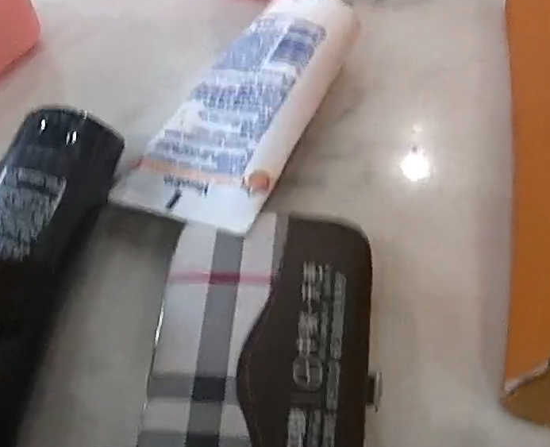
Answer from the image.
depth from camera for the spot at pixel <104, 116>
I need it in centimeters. 23.6 cm
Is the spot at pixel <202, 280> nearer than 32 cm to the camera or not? yes
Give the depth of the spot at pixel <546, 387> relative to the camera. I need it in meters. 0.149 m
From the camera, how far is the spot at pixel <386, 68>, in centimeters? 24.8 cm
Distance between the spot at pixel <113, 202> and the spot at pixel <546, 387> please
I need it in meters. 0.147 m
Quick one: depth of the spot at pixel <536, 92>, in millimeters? 194 mm
